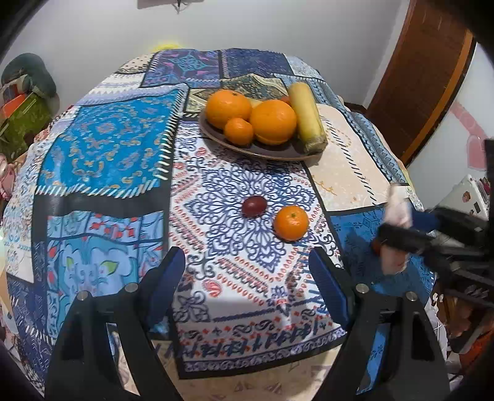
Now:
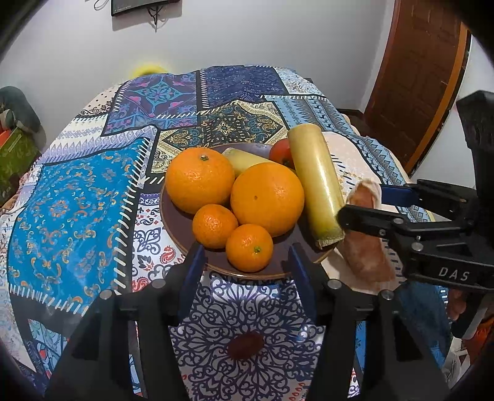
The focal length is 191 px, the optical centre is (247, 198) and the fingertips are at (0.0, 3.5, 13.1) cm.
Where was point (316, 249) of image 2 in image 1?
[304, 153]
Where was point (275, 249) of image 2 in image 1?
[276, 153]
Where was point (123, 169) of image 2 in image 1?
[165, 105]
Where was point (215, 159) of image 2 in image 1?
[241, 96]
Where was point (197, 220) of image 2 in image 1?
[229, 123]
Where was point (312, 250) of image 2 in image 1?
[301, 154]
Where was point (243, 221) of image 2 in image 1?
[257, 129]
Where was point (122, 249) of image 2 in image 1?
[168, 144]
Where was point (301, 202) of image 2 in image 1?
[294, 123]
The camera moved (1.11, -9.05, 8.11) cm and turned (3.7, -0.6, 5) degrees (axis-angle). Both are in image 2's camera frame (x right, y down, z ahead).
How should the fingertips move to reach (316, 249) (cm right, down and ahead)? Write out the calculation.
Same point in image 1: (304, 153)
Lens distortion: too large to triangulate
Depth ≈ 15.3 cm
Right of the camera ≈ 5.9 cm
Down from the camera ≈ 4.3 cm
From the fingertips = (right, down, depth) - fingertips = (5.9, 4.3, 15.3) - (0.0, 3.5, 13.1) = (5.9, 0.8, 2.2) cm
Between the fingers? no
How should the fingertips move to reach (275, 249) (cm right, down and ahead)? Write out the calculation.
Same point in image 1: (276, 153)
Lens distortion: small
With the camera's turn undone = (276, 153) rotated by (-3.7, 0.6, -5) degrees = (274, 163)
Shift in y = 163 - 249 = -86 px
Pixels from centre = 163 - 198 = -35 px
Depth = (focal length × move down - pixels from centre × move ahead) / shift = (191 × (-9.05) - (-35) × 8.11) / (-86) = (-1728.55 - (-283.85)) / (-86) = -1444.7 / (-86) = 16.8 cm
Right of the camera ≈ 2.5 cm
Down from the camera ≈ 4.7 cm
From the fingertips = (right, down, depth) - fingertips = (2.5, 4.7, 16.8) - (0.0, 3.5, 13.1) = (2.5, 1.2, 3.7) cm
Between the fingers? no
